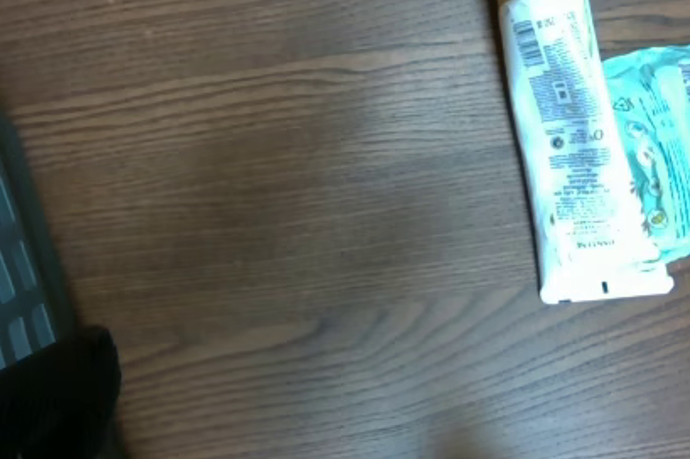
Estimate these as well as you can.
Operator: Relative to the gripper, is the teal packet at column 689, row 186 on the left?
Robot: nope
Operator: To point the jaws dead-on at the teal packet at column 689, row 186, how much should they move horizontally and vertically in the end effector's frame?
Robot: Move 17 centimeters to the right and 8 centimeters down.
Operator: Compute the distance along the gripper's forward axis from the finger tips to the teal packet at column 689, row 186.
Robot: I'd say 21 centimeters.
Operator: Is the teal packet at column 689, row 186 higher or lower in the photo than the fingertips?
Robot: The teal packet at column 689, row 186 is higher in the photo.
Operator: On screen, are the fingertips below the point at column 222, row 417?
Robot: Nope.
